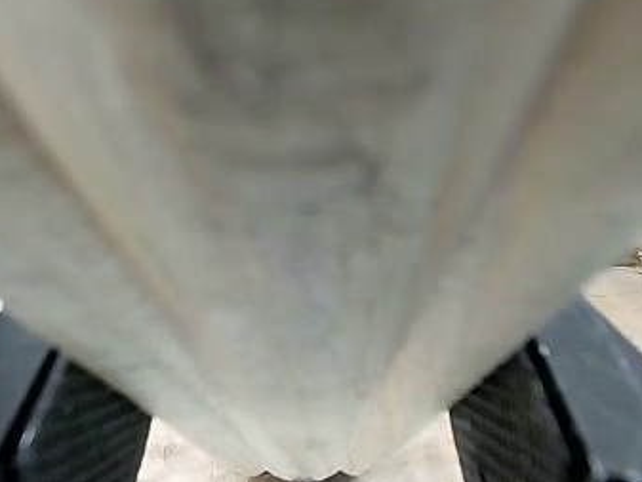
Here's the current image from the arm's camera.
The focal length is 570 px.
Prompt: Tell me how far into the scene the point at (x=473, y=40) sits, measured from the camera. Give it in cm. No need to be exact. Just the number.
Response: 4

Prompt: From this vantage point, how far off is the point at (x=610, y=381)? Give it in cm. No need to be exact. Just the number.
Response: 6

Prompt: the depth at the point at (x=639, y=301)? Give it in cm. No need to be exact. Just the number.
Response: 16

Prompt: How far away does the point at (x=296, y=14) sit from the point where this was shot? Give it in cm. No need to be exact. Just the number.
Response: 3

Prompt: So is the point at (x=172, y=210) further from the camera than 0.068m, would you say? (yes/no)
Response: no

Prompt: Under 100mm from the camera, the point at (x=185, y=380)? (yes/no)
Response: yes

